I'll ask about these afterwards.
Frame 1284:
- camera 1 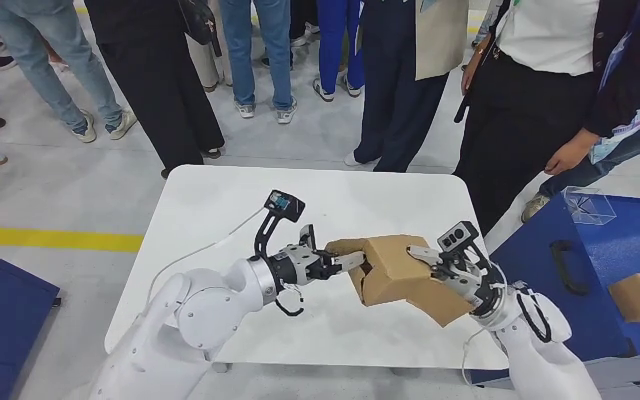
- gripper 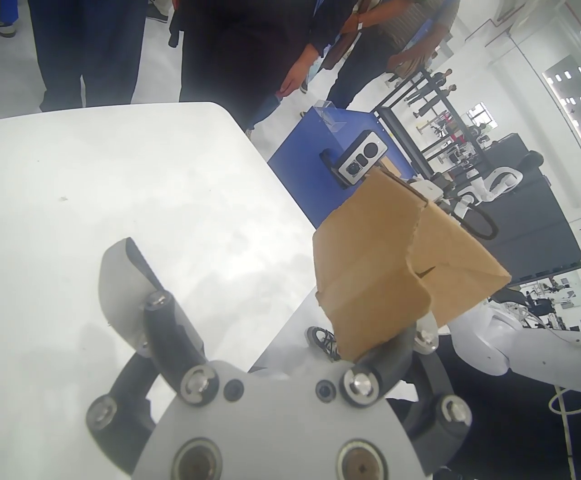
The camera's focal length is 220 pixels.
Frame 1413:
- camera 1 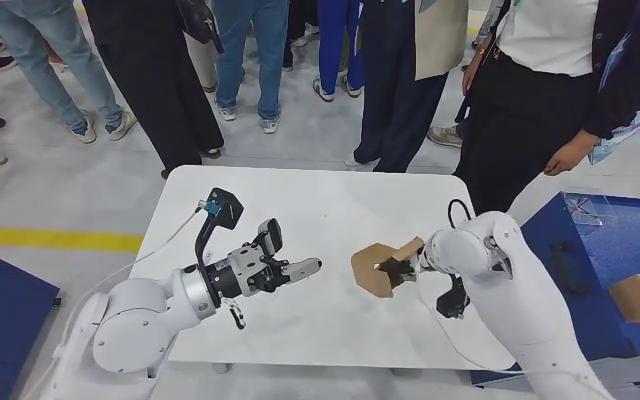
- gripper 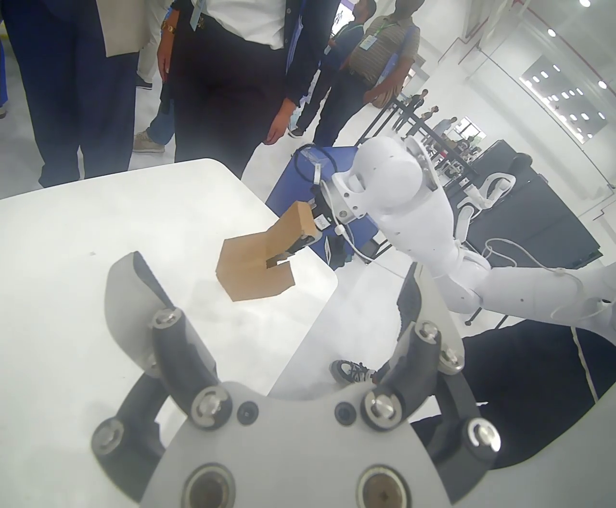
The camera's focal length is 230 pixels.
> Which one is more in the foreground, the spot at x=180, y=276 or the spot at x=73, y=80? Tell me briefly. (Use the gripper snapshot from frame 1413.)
the spot at x=180, y=276
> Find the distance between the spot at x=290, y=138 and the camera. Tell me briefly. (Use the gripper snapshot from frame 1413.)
Estimated at 9.3 feet.
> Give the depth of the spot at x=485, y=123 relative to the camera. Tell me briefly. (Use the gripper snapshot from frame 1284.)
The spot at x=485, y=123 sits about 14.9 feet away.
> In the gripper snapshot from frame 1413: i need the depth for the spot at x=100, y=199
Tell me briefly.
Approximately 1.6 feet.
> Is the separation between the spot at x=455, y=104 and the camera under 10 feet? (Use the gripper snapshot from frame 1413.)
no
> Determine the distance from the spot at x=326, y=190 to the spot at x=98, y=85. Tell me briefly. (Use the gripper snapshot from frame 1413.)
Straight line: 3.0 feet.
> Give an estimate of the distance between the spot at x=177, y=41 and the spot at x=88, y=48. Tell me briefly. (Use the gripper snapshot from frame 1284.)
The distance is about 1.1 feet.
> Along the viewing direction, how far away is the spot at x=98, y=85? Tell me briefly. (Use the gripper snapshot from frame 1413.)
I'd say 2.3 feet.
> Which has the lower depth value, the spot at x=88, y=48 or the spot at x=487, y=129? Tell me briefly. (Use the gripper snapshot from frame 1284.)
Should be the spot at x=88, y=48.
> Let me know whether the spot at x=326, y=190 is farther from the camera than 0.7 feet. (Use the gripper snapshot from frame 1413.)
yes
